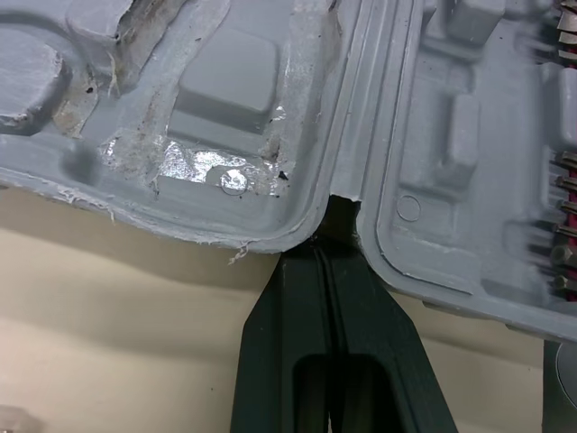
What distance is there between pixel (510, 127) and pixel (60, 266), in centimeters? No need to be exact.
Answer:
15 centimeters
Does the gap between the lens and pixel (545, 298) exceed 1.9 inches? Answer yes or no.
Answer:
Yes
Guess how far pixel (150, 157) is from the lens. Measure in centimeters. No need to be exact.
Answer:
9 centimeters
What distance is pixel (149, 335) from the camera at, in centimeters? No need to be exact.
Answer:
10 centimeters
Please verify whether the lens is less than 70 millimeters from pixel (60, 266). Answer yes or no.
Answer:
No
